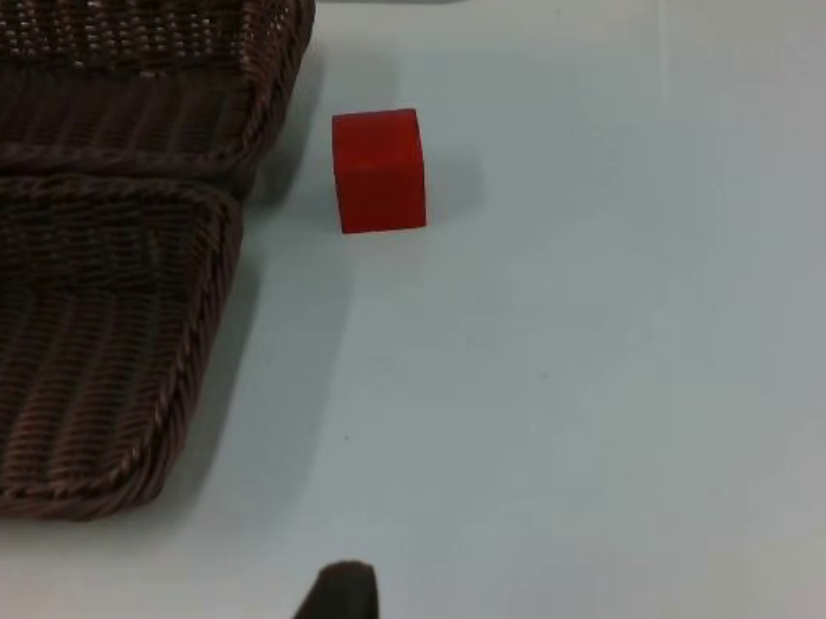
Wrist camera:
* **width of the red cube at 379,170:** 5 centimetres
